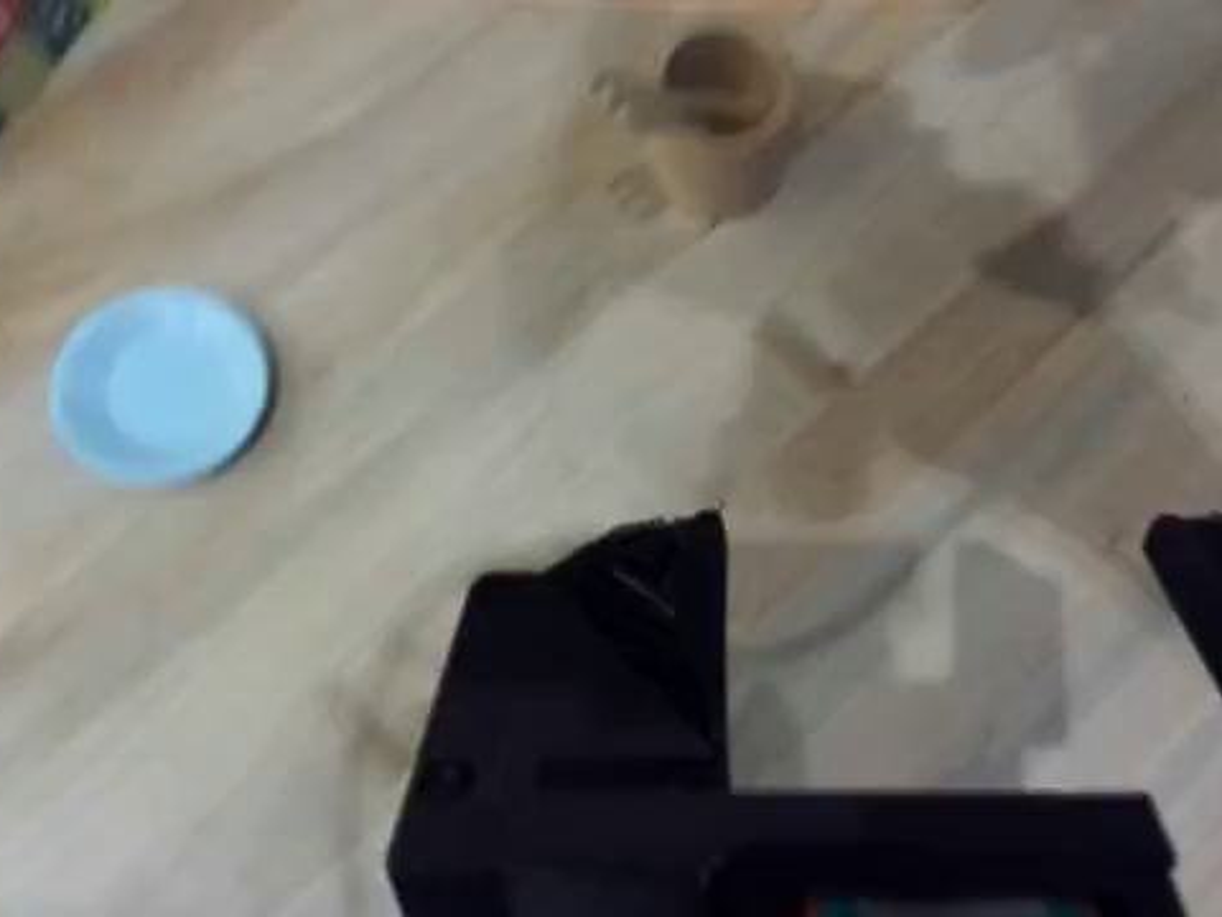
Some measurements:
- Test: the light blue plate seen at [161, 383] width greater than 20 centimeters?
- No
